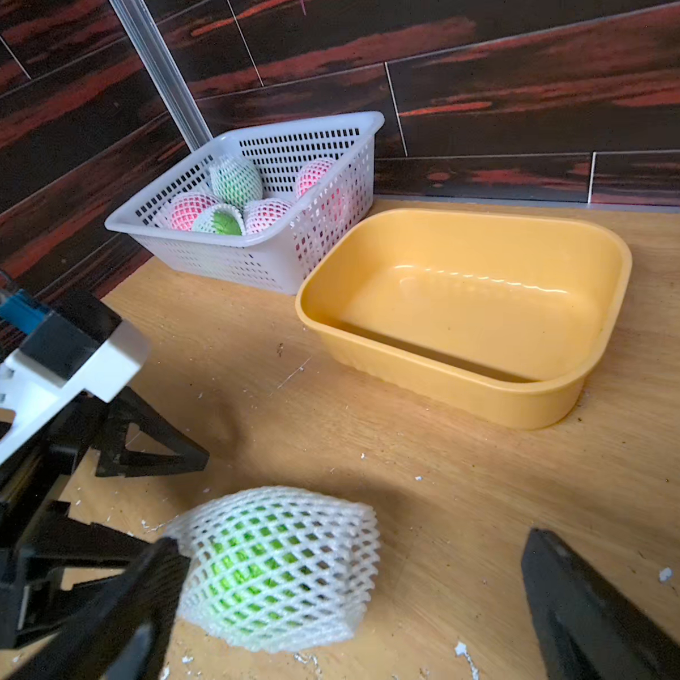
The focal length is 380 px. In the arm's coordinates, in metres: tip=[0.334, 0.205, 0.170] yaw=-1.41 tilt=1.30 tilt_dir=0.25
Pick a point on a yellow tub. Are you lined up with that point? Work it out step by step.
Yellow tub: at (470, 305)
Where the gripper would land if it went straight down: (438, 670)
Gap right in the picture ≈ 0.073 m
Gap up in the picture ≈ 0.244 m
Picture right, in the arm's axes = (cos(yaw), sin(yaw)) = (cos(-1.41), sin(-1.41)) = (0.160, -0.987)
Picture up, in the arm's axes = (-sin(yaw), cos(yaw)) = (0.987, 0.160)
Move = gap right × picture right + gap up × picture up = 0.073 × (0.160, -0.987) + 0.244 × (0.987, 0.160) = (0.253, -0.033) m
Goal = tip + move = (0.334, 0.205) + (0.253, -0.033) = (0.587, 0.172) m
Distance to move = √(0.253² + (-0.033)²) = 0.255 m
Lined up (within 0.02 m)? 0.255 ≥ 0.02, so no
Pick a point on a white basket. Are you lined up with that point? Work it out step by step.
White basket: at (273, 258)
Where the gripper would land if it went straight down: (438, 670)
Gap right in the picture ≈ -0.108 m
Gap up in the picture ≈ 0.306 m
Picture right, in the arm's axes = (cos(yaw), sin(yaw)) = (cos(-1.41), sin(-1.41)) = (0.160, -0.987)
Picture up, in the arm's axes = (-sin(yaw), cos(yaw)) = (0.987, 0.160)
Move = gap right × picture right + gap up × picture up = -0.108 × (0.160, -0.987) + 0.306 × (0.987, 0.160) = (0.285, 0.156) m
Goal = tip + move = (0.334, 0.205) + (0.285, 0.156) = (0.619, 0.361) m
Distance to move = √(0.285² + 0.156²) = 0.325 m
Lined up (within 0.02 m)? 0.325 ≥ 0.02, so no
